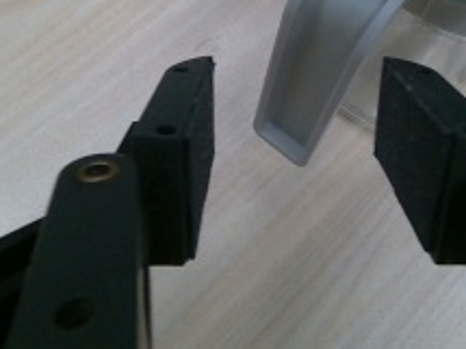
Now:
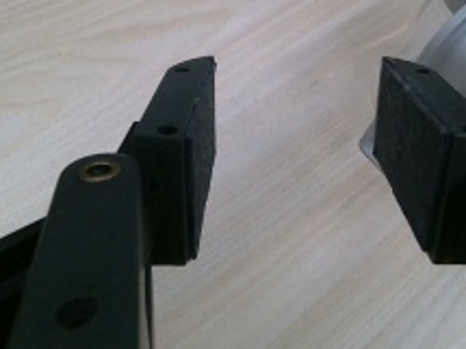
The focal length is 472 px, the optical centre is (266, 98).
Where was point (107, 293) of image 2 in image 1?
on the gripper
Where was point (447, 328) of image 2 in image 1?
[349, 304]
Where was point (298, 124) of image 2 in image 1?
hidden
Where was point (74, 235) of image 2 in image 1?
on the gripper
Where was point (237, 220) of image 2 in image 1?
hidden
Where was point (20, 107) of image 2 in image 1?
out of view
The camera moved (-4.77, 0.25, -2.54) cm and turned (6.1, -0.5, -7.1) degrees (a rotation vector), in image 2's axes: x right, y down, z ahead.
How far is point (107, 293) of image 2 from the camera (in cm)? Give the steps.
Match in image 1: it moves with the camera, so can't triangulate
Estimated depth ~ 5.2 cm
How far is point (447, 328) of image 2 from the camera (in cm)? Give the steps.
Match in image 1: (349, 304)
Lens distortion: small
With the camera's turn undone = (349, 304) rotated by (-6.1, 0.5, 7.1) degrees = (327, 377)
Shift in x = 327 - 447 = -120 px
Pixels from centre = 327 - 266 = 61 px
Depth = (focal length * move right - pixels from centre * move ahead) / shift = (472 * (-4.77) - 61 * (-2.54)) / (-120) = (-2251.44 - (-154.94)) / (-120) = -2096.5 / (-120) = 17.5 cm
